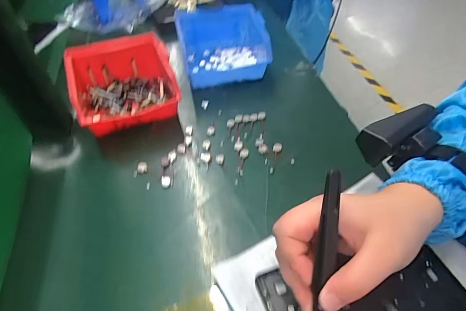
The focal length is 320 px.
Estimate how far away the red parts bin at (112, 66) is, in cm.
42.2
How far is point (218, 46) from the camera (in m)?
0.45
